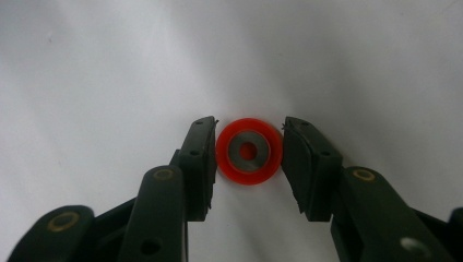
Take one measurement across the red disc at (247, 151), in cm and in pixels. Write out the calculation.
Physical size ≈ 2.5 cm
Opposite edges: (216, 151), (282, 151)
Size in the image = 282 - 216 = 66 px
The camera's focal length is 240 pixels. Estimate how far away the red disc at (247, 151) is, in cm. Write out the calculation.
Distance from the camera = focal length * physical size / size in the image = 240 * 2.5 / 66 = 9.1 cm
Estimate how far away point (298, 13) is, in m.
0.11
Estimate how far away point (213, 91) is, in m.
0.11
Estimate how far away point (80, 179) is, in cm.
11.8
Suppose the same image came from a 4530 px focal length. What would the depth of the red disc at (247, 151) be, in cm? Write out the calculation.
Distance from the camera = focal length * physical size / size in the image = 4530 * 2.5 / 66 = 171.6 cm
